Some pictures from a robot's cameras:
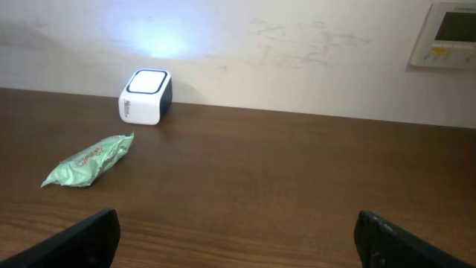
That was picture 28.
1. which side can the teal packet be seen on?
left
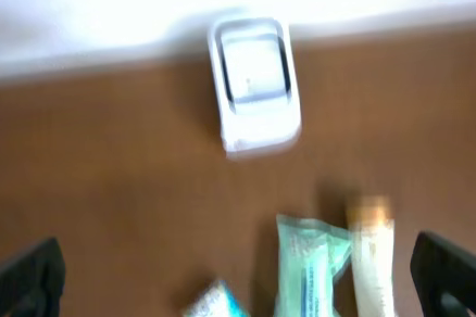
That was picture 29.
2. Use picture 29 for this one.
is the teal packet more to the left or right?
right
